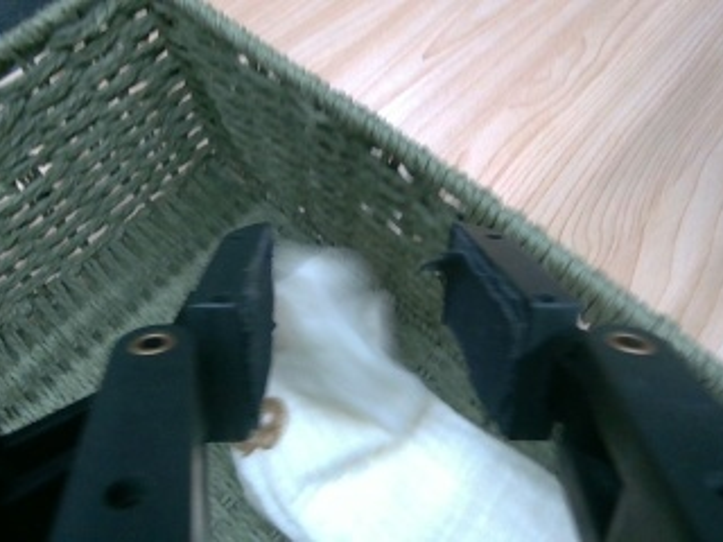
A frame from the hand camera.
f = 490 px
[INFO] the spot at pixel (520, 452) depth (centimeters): 20.7
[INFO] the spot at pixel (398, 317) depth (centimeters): 23.5
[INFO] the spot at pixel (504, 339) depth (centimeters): 8.1
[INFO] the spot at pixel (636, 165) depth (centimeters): 28.2
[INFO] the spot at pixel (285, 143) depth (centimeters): 18.5
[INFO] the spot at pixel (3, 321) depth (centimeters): 22.2
